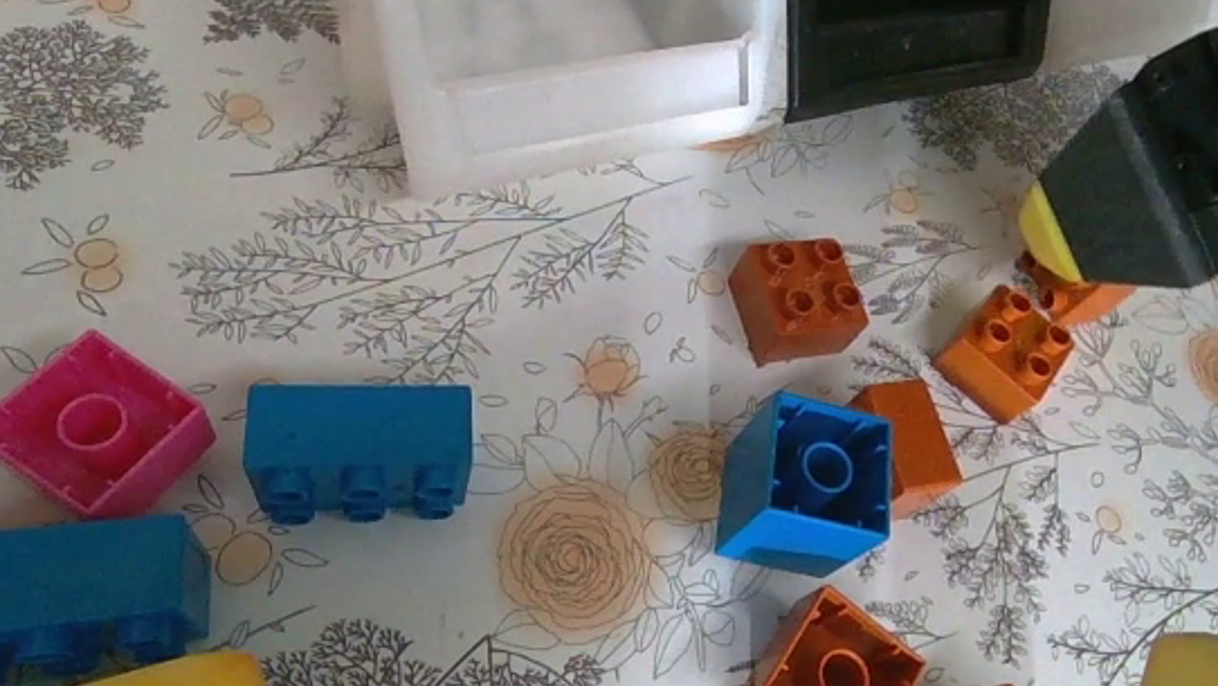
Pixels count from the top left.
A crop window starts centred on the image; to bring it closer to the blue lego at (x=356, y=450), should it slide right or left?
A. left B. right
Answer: A
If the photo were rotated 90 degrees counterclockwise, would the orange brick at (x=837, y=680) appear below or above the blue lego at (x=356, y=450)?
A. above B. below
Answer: A
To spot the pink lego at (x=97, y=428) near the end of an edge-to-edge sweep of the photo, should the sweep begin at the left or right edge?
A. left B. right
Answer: B
